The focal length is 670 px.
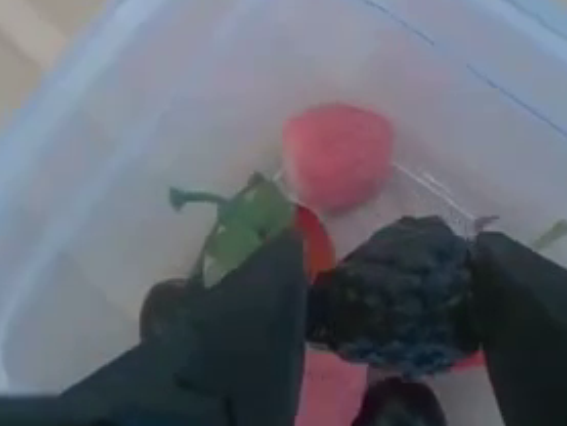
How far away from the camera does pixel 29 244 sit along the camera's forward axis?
127mm

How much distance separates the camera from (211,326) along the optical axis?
73 millimetres

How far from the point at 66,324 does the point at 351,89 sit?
10.5 centimetres

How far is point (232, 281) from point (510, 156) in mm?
122

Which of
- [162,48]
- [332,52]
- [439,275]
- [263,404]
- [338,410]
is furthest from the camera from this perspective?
[332,52]

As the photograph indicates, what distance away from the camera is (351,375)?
163 millimetres

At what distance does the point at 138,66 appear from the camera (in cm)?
12.3

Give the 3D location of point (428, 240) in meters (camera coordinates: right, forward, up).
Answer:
(0.023, 0.104, -0.004)

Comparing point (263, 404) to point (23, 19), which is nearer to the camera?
point (263, 404)

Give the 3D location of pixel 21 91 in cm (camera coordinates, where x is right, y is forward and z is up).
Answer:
(-7.9, 20.5, 3.7)

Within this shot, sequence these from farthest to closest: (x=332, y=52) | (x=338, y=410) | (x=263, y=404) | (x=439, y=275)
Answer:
(x=332, y=52) → (x=338, y=410) → (x=439, y=275) → (x=263, y=404)

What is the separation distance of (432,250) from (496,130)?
94 mm

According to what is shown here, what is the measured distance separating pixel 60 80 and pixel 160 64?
0.019 meters

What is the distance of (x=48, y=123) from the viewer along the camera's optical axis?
118 mm

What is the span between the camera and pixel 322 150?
0.561ft

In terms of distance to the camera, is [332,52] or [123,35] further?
[332,52]

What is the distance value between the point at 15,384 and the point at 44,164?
3.95 inches

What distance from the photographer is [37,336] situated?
19.7cm

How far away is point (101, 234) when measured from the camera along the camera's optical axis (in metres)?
0.197

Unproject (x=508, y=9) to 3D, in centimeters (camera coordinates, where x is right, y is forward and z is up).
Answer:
(4.2, 11.9, 3.8)

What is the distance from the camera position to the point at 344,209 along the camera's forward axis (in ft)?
0.603

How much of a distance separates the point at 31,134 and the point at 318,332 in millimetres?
60

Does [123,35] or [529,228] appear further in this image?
[529,228]
